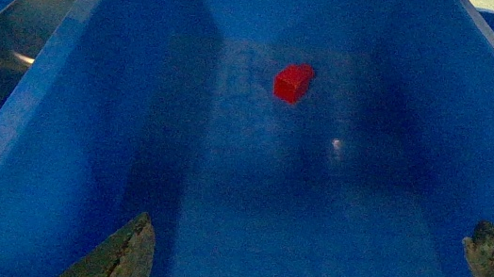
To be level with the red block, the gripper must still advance 37.8 centimeters.
